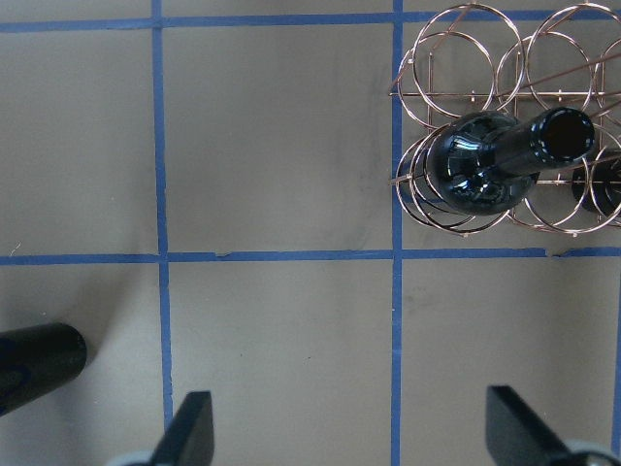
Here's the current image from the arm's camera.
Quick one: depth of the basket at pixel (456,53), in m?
0.450
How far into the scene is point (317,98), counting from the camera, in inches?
17.9
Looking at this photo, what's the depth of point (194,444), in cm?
12.3
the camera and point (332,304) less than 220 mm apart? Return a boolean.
false
